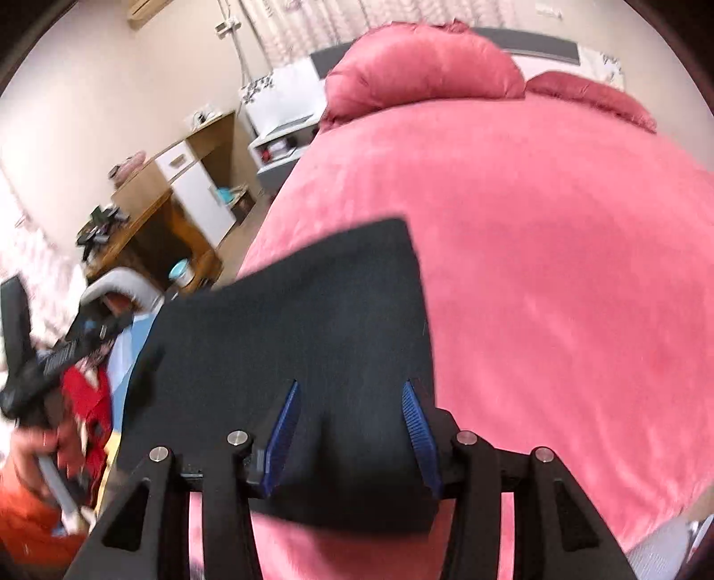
Operator: Point (x=164, y=236) and point (x=163, y=507): distance in mm? No need to be exact.
Robot: About 1578 millimetres.
Operator: Point (x=194, y=219) and point (x=478, y=341): distance in mm? No need to be exact.
Robot: About 1518 millimetres.
Operator: Point (x=157, y=266) and point (x=261, y=221): distance in mm? No need to be exact.
Robot: About 705 millimetres.
